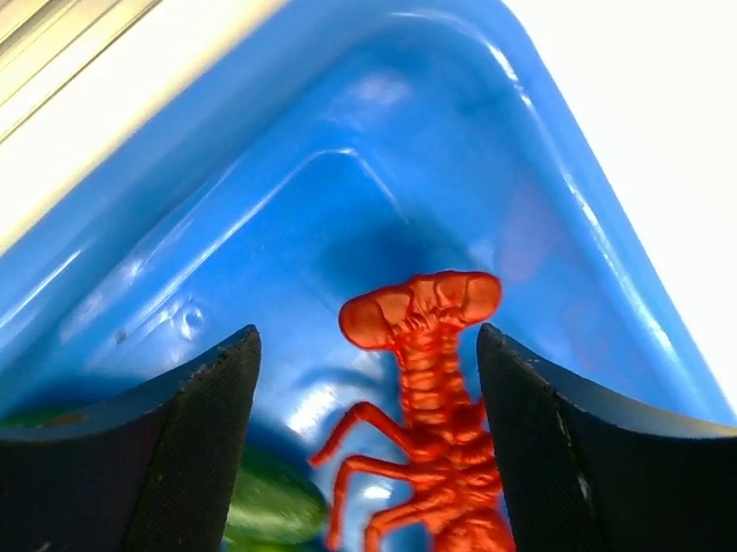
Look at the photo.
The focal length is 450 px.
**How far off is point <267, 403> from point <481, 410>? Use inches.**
4.6 inches

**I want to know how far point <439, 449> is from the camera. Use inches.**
9.4 inches

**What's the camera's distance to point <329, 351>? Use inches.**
10.0 inches

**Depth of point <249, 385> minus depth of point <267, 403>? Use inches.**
-4.4 inches

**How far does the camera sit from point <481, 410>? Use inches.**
9.6 inches

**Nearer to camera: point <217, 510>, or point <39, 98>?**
point <217, 510>

